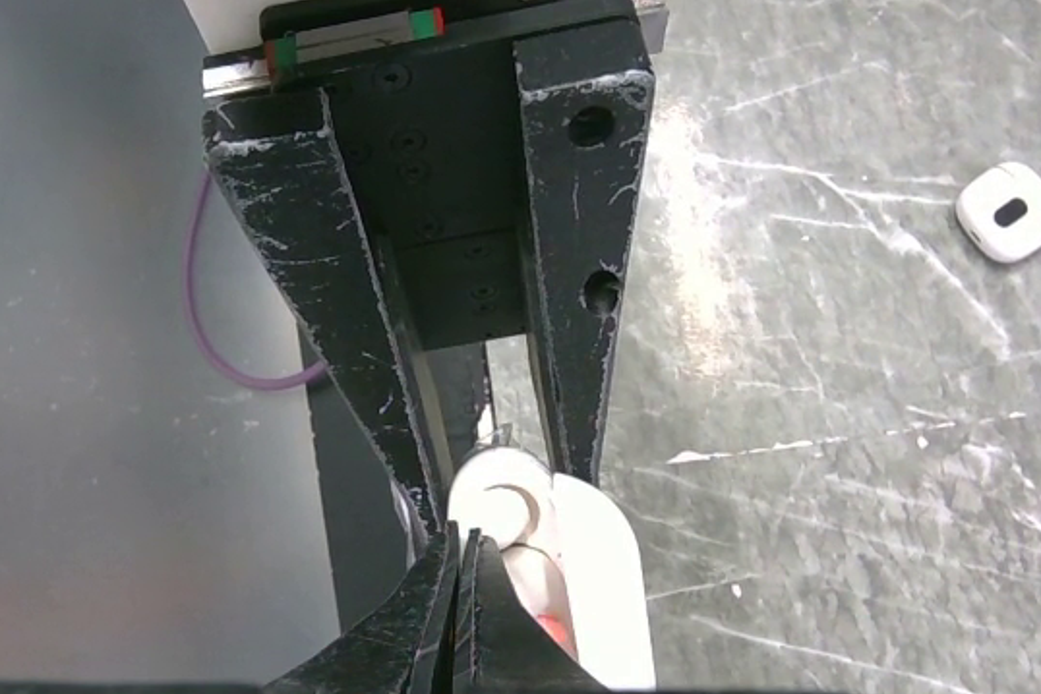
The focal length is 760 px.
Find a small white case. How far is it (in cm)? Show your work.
Location: (1007, 209)
Edges: (980, 176), (1038, 248)
Size in the image = √((1038 - 980)² + (248 - 176)²) = 92 px
Real size ≈ 5.3 cm
Depth = focal length × real size / size in the image = 760 × 5.3 / 92 = 43.8 cm
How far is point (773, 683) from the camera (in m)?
0.467
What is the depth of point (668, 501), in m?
0.474
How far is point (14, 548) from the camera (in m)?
0.522
